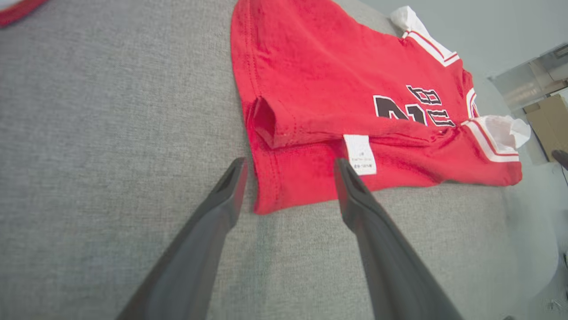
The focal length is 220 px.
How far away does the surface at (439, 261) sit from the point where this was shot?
about 21.4 cm
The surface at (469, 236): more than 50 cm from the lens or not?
no
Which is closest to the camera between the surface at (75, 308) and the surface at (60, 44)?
the surface at (75, 308)
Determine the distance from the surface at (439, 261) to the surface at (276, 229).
about 18.5 cm
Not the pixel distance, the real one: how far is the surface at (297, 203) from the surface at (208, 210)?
about 9.1 cm
